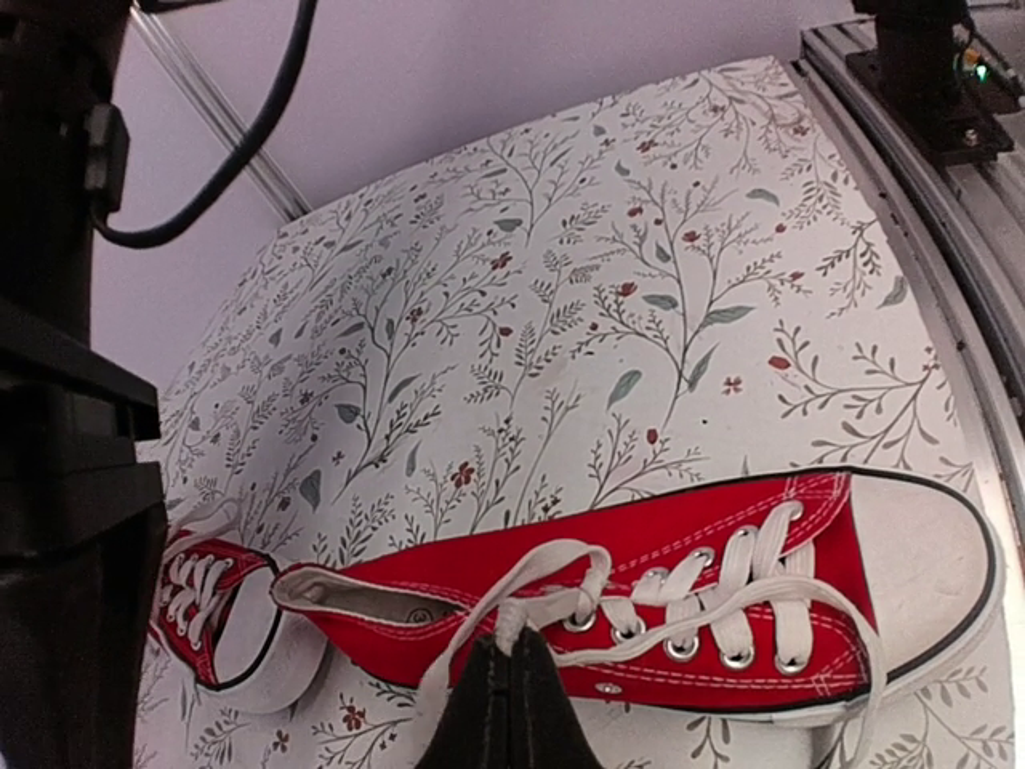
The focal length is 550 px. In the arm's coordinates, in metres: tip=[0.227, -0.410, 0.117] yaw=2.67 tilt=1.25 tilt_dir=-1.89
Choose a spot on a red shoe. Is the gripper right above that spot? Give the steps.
Red shoe: at (253, 656)
Going straight down, the gripper lands at: (618, 708)
Offset right in the image ≈ -0.157 m
Offset up in the image ≈ 0.024 m
Image right, in the arm's axes = (cos(yaw), sin(yaw)) = (cos(2.67), sin(2.67)) = (-0.891, 0.454)
Image up, in the arm's axes = (-sin(yaw), cos(yaw)) = (-0.454, -0.891)
Move = offset right × image right + offset up × image up = -0.157 × (-0.891, 0.454) + 0.024 × (-0.454, -0.891) = (0.129, -0.093) m
Target = tip + move = (0.227, -0.410) + (0.129, -0.093) = (0.356, -0.503) m
Length of the move = √(0.129² + (-0.093)²) = 0.159 m
Lined up (within 0.02 m)? 0.159 ≥ 0.02, so no
